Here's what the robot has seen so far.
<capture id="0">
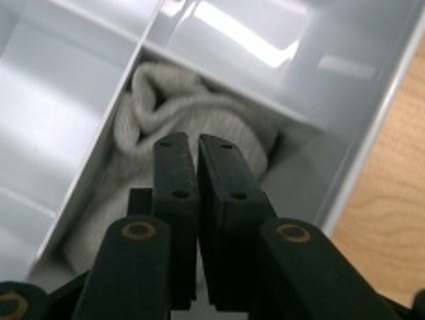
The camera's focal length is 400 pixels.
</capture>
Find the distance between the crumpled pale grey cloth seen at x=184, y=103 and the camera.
12.0 centimetres

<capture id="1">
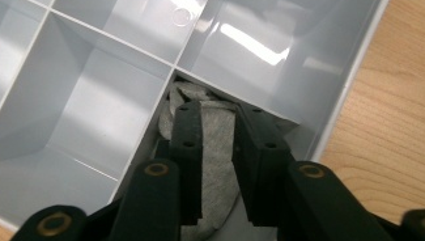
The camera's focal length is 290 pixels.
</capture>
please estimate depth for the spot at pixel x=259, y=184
7.6 centimetres

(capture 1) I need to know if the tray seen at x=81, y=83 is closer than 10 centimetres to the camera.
no

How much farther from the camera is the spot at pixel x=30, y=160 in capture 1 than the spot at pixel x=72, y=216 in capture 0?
2.4 centimetres

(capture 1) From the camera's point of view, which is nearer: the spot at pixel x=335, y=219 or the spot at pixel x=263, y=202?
the spot at pixel x=335, y=219

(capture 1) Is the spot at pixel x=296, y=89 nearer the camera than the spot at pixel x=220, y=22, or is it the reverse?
the spot at pixel x=296, y=89

